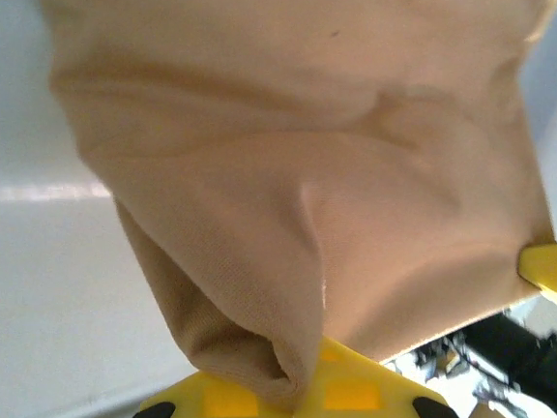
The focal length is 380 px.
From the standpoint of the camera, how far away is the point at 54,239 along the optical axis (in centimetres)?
12.5

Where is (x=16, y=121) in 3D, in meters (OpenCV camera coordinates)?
(-0.071, -0.024, 0.104)

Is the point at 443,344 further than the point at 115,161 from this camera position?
Yes

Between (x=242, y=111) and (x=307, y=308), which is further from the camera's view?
(x=242, y=111)

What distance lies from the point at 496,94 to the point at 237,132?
0.601 ft

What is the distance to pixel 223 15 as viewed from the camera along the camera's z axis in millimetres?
124

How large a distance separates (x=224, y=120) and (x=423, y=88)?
0.119 meters

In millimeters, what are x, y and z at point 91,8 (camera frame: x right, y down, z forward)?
(-50, -54, 103)

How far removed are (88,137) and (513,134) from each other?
24.3 centimetres

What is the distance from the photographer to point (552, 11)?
0.788ft

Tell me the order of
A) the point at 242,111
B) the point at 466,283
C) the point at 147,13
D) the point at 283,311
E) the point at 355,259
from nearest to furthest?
1. the point at 283,311
2. the point at 147,13
3. the point at 242,111
4. the point at 355,259
5. the point at 466,283

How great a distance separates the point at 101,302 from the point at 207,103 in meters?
0.085

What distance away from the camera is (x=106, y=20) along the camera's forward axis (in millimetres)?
106

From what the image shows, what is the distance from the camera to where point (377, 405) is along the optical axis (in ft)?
0.214

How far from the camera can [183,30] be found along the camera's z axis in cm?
11.8

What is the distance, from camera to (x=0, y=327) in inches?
5.04

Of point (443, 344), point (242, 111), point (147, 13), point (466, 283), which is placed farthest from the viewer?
point (443, 344)

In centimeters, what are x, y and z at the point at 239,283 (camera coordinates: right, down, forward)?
(-0.9, 1.7, 8.5)

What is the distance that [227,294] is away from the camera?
0.086 meters

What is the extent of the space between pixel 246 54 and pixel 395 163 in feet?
0.304

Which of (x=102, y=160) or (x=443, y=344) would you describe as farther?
(x=443, y=344)

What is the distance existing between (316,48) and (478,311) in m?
0.157

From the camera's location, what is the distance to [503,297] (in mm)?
203
